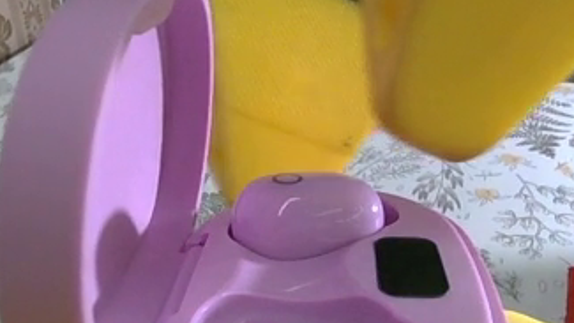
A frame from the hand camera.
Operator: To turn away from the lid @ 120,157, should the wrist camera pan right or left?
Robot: right
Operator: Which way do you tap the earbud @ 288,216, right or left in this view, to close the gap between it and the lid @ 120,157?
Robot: left
